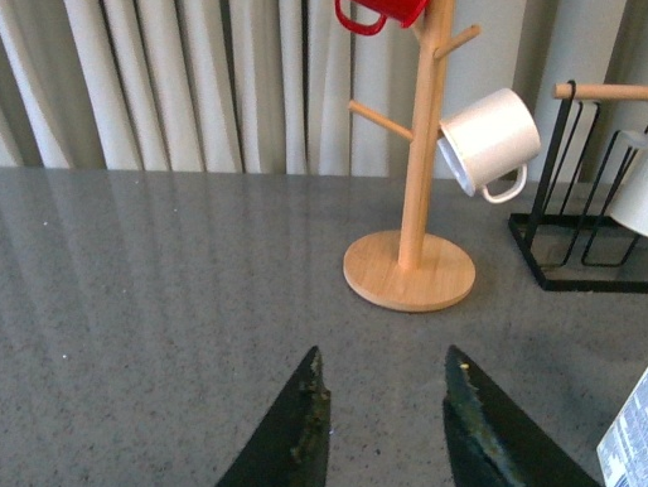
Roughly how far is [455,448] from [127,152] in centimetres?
68.6

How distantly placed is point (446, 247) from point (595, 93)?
0.192 m

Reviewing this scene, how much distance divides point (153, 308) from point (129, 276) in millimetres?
59

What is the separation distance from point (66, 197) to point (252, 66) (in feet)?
0.928

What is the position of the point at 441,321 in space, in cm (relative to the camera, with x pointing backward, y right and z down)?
(-43.7, 10.3, 6.8)

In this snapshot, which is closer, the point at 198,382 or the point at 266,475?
the point at 266,475

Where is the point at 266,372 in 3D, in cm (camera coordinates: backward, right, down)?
(-38.2, -4.4, 9.8)

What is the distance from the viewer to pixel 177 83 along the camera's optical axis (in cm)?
62.8

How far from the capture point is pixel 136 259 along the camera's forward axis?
1.678ft

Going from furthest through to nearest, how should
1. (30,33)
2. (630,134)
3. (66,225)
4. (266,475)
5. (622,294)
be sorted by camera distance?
1. (30,33)
2. (66,225)
3. (622,294)
4. (630,134)
5. (266,475)

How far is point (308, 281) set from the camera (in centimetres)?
48.5

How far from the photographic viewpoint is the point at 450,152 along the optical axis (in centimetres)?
45.2

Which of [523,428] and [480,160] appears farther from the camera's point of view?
[480,160]

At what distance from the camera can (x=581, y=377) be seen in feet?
1.250

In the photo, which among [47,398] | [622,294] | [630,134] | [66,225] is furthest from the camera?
[66,225]

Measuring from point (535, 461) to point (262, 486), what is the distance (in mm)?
36

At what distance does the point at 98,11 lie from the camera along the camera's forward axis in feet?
1.939

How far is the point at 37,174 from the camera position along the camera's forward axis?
2.241ft

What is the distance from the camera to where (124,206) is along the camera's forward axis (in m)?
0.611

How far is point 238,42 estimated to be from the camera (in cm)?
60.2

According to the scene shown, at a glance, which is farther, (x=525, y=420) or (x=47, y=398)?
(x=47, y=398)

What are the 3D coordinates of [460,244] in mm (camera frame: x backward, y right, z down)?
(-550, 150, 1)

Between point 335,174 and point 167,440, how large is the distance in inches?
17.88
